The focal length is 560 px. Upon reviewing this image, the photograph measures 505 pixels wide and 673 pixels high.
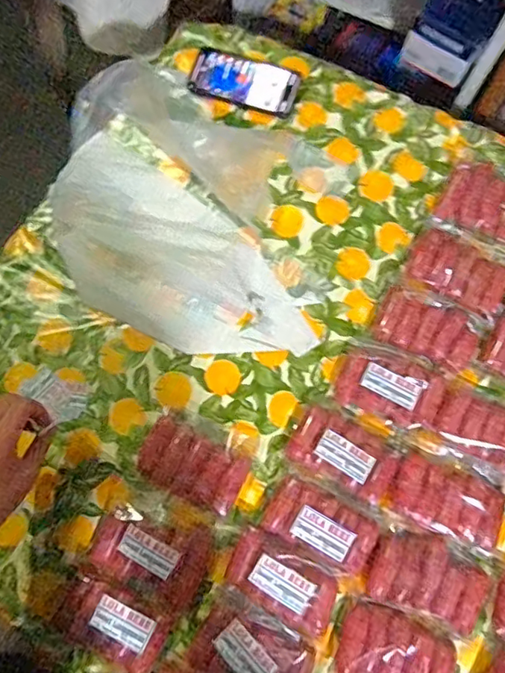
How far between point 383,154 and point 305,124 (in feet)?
0.401

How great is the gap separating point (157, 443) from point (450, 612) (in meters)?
0.396

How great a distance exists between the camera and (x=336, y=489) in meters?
0.697

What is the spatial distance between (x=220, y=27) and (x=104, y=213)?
351 mm

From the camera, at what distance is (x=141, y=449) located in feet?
2.351

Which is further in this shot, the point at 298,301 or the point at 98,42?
the point at 98,42

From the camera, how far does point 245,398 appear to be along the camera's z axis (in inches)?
29.05

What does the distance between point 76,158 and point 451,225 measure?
0.530 m

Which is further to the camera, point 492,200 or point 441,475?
point 492,200

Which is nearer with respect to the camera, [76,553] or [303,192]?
[76,553]

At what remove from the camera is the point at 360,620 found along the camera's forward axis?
0.665 m

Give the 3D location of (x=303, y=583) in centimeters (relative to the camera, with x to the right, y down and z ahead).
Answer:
(5.9, 28.2, 66.0)

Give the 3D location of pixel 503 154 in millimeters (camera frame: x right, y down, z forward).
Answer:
(364, -265, 799)

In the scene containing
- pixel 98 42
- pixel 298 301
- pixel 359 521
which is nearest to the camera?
pixel 359 521

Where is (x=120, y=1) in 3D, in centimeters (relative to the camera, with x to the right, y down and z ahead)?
(-23.9, -60.6, 98.3)

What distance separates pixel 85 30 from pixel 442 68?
25.58 inches

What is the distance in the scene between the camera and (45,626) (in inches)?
26.74

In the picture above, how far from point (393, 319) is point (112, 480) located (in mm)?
415

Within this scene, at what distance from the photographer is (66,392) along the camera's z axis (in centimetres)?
73.3

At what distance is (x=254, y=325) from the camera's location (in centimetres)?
75.4

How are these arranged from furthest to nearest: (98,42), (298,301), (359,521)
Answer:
1. (98,42)
2. (298,301)
3. (359,521)

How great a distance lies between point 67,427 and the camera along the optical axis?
725 mm

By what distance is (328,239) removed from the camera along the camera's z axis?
2.563 ft
